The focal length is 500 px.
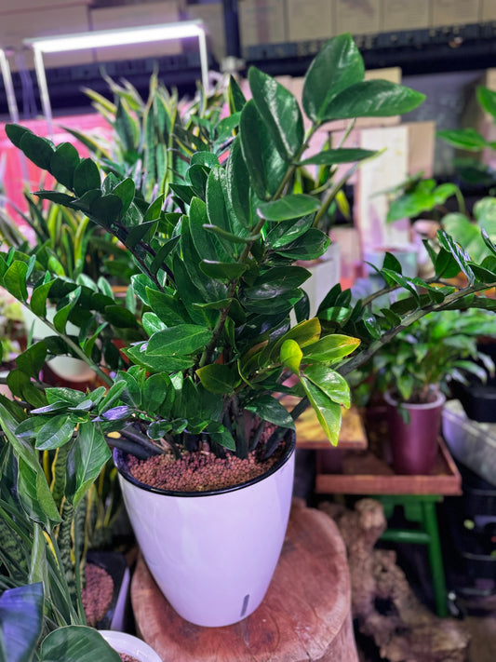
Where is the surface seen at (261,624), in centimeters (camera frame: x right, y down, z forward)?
(1, 33, 57)

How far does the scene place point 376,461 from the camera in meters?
1.11

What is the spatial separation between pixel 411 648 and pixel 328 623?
67 centimetres

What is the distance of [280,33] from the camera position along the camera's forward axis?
7.06 ft

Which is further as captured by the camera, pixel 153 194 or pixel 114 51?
pixel 114 51

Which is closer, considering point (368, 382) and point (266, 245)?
point (266, 245)

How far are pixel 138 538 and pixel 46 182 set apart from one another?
1.36 metres

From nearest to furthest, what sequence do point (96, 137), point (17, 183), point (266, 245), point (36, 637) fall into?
point (36, 637), point (266, 245), point (96, 137), point (17, 183)

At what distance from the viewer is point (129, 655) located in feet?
1.50

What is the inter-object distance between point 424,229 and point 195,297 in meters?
1.58

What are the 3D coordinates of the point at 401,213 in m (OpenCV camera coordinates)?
(0.50, -0.38, 1.63)

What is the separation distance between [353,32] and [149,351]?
2.18 meters

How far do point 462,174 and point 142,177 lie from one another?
1418mm

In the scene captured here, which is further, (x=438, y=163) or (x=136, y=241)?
(x=438, y=163)

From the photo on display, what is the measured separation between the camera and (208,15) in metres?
2.53

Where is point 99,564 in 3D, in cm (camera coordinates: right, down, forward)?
(-20, 31, 67)

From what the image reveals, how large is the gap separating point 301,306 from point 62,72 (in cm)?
218

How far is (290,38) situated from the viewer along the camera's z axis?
2.12m

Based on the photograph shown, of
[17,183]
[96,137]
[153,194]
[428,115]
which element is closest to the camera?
[153,194]

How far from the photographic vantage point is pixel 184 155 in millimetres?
506

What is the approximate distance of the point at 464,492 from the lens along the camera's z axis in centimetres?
117

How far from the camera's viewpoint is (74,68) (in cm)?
216

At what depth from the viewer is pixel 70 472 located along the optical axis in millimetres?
410
